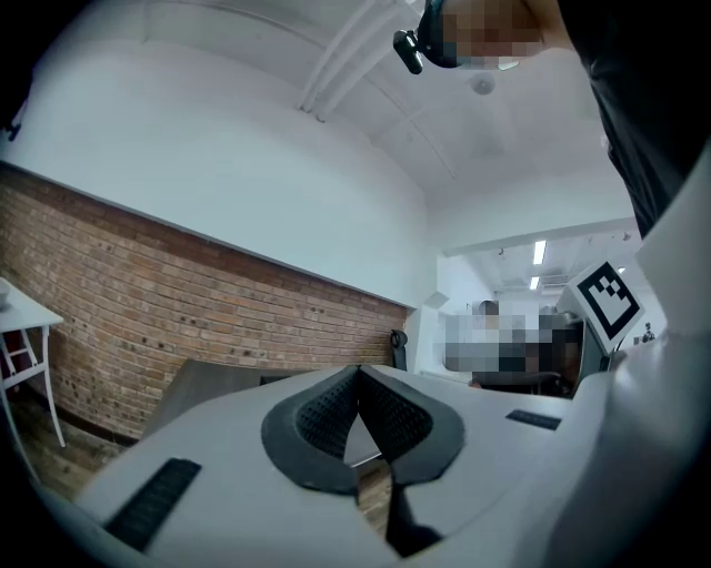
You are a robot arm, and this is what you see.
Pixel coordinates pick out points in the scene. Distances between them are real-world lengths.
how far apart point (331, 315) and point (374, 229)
84.6 cm

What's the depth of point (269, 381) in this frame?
63.5 cm

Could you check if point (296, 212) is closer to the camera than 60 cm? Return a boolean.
False

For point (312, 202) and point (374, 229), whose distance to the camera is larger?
Point (374, 229)

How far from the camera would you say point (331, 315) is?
127.4 cm

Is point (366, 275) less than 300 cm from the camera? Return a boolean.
True

